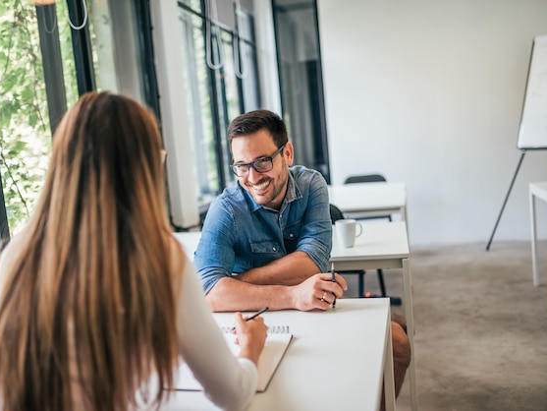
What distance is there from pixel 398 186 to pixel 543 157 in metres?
1.93

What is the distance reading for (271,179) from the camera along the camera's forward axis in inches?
77.0

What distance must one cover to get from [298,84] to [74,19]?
3837 millimetres

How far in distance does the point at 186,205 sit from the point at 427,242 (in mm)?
2822

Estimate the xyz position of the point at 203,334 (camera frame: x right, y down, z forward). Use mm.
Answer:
(-117, 217, 982)

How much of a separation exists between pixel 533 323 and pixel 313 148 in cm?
365

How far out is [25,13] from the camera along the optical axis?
265cm

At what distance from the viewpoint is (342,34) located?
5873 millimetres

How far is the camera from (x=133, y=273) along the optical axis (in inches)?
33.5

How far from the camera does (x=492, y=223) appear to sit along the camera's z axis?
18.9 ft

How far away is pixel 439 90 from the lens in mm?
5748

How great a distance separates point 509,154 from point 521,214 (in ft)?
1.94

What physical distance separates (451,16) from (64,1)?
391cm

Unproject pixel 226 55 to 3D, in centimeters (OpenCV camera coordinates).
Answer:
(-44, -140, 545)

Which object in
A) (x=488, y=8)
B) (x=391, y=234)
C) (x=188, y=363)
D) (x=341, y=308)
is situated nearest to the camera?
(x=188, y=363)

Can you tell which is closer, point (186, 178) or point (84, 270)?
point (84, 270)

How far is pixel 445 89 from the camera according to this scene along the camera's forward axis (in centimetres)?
573

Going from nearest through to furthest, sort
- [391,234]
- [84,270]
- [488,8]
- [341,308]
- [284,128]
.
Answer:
1. [84,270]
2. [341,308]
3. [284,128]
4. [391,234]
5. [488,8]

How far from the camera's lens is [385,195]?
4.09 meters

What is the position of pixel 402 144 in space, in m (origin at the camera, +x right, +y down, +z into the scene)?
(1.29, -0.61, 5.87)

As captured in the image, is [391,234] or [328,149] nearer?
[391,234]

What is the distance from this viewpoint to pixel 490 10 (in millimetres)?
5554

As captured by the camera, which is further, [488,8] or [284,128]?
[488,8]
